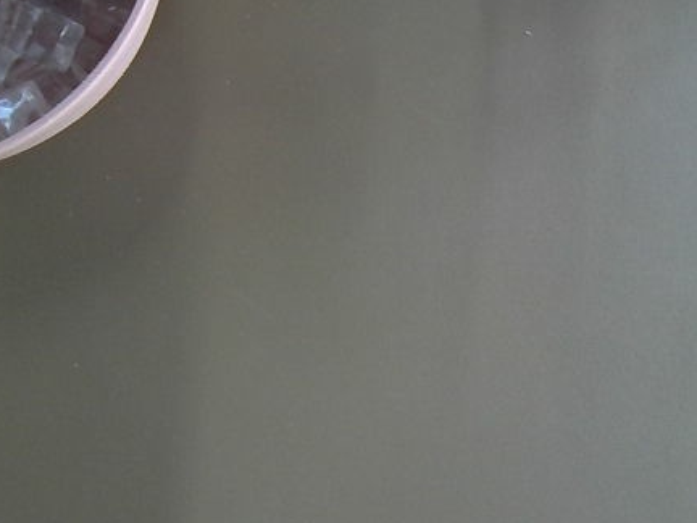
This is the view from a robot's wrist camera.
* **distance camera to the spot at pixel column 354, row 2:** 0.359 m
* **the spot at pixel column 365, row 113 camera depth:** 0.361 m
* **sensor-to-spot at pixel column 263, row 120 distance:** 0.359 m
* **distance from camera to the spot at pixel column 86, row 299:** 0.359 m
* **the spot at pixel column 181, row 338 z-depth:** 0.360 m
* **depth at the spot at pixel column 526, row 354:** 0.366 m
* **the spot at pixel column 541, row 94 depth (from camera):** 0.363 m
